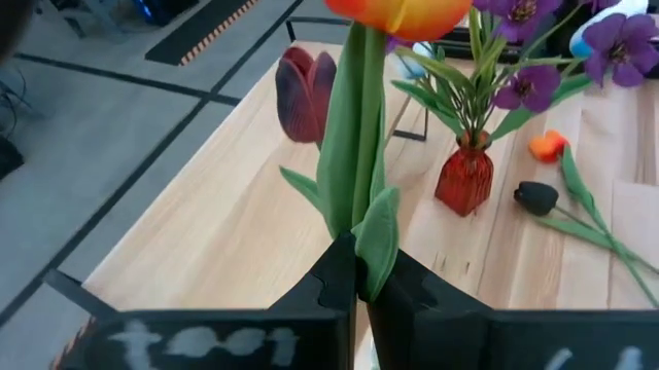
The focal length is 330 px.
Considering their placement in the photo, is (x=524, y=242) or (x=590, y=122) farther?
(x=590, y=122)

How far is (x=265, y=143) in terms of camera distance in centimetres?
36.3

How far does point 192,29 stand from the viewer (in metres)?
2.596

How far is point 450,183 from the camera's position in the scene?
412 millimetres

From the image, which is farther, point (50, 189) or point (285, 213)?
point (50, 189)

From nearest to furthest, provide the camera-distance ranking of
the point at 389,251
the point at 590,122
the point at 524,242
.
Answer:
the point at 389,251
the point at 524,242
the point at 590,122

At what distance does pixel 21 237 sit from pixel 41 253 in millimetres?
196

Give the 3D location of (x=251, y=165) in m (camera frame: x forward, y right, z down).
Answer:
(0.346, -0.083, -0.023)

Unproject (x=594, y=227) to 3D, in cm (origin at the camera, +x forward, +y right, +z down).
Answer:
(39.0, 31.1, 4.7)

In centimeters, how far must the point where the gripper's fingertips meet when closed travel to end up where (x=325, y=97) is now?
8.1

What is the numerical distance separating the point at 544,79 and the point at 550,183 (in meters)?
0.300

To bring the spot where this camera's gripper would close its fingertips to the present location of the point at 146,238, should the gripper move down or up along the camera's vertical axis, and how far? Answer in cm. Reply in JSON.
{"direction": "down", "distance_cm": 3.0}

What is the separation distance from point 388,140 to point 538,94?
0.335m

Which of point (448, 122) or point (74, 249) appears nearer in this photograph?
point (448, 122)

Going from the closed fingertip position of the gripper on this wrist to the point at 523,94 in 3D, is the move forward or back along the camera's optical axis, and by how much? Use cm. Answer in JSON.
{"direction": "forward", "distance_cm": 8.9}

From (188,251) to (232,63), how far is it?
2171 mm

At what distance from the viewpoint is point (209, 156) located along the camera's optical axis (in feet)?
1.199

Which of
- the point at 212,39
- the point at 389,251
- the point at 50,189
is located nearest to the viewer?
the point at 389,251

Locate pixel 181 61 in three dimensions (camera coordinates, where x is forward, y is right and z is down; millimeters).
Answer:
(2333, -1056, -896)

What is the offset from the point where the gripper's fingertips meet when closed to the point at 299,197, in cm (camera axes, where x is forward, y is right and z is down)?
(20.1, -4.0, -1.0)

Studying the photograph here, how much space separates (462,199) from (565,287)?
0.466 feet

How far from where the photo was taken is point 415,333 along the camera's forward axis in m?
0.059

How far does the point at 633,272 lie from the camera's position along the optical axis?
1.155 feet

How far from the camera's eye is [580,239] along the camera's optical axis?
1.265ft

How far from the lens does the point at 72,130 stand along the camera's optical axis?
2.073m

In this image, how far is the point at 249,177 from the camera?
337 mm

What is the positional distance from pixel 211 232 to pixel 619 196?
0.478m
